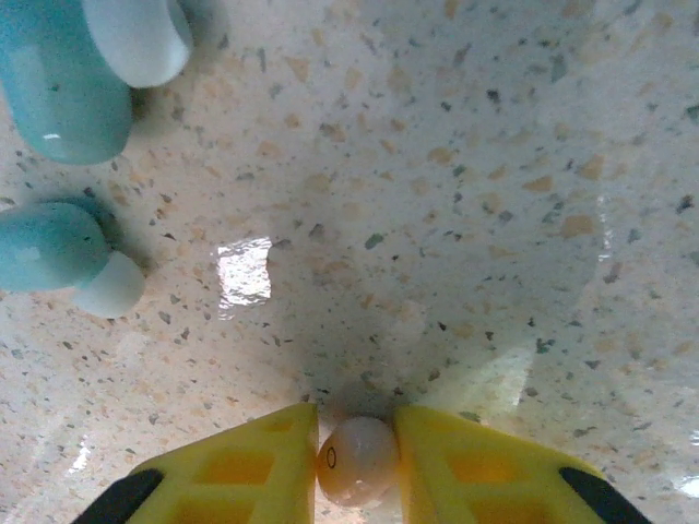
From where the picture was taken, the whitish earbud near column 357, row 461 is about 77 millimeters away.
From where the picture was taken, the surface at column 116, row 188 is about 72 millimeters away.
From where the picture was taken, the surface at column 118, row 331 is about 93 millimeters away.
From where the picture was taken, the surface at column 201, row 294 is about 82 millimeters away.
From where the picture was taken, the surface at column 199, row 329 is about 87 millimeters away.
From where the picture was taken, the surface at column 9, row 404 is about 120 millimeters away.
